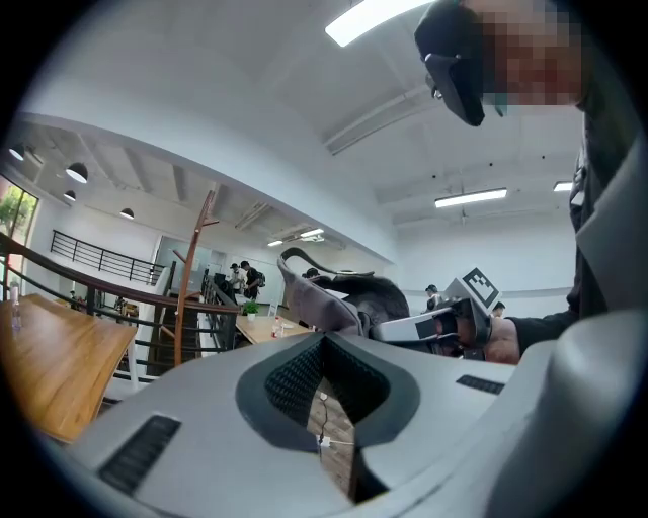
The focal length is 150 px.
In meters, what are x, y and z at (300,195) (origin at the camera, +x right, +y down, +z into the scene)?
(-0.288, -0.747, 1.778)

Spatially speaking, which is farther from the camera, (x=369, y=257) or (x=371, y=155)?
(x=369, y=257)

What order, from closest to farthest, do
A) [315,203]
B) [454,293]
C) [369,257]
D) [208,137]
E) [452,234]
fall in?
[454,293] → [208,137] → [315,203] → [452,234] → [369,257]

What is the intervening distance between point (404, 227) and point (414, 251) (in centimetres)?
71.4

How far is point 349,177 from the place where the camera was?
2.516 metres

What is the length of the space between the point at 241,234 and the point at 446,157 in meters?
7.206

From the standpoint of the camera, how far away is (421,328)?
0.461 ft

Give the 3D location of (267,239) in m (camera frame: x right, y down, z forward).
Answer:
(-2.476, -0.787, 6.518)

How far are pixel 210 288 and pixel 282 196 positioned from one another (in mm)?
3267

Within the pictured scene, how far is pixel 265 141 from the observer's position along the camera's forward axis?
1.492 m

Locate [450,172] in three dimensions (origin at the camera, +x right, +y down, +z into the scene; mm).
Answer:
(2208, -1485, 2032)

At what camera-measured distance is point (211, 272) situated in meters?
5.945

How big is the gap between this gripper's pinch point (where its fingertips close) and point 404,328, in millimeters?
88

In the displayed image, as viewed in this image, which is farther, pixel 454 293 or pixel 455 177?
pixel 455 177

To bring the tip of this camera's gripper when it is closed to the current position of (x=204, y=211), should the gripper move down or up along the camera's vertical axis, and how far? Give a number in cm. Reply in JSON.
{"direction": "up", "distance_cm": 29.5}

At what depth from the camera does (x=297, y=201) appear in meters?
1.742

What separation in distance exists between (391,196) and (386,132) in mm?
1438

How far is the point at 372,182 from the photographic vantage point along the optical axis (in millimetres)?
2824

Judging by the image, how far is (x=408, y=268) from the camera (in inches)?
137.63

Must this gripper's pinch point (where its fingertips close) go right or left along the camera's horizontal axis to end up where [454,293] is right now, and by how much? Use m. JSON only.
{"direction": "right", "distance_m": 0.173}

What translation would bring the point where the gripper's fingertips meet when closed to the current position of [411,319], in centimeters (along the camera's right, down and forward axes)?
(8.8, 1.5, 3.8)

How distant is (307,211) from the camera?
72.24 inches

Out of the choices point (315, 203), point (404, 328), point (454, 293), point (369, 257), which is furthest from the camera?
point (369, 257)

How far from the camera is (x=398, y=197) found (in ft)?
9.423

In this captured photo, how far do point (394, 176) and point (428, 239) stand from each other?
1.790 metres

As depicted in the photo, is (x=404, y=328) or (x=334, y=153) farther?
(x=334, y=153)

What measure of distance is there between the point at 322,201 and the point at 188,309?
1917mm
